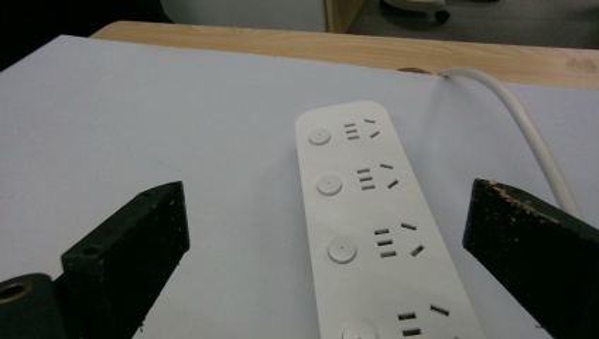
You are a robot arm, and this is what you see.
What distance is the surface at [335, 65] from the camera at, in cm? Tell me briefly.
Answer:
The depth of the surface at [335, 65] is 31.9cm.
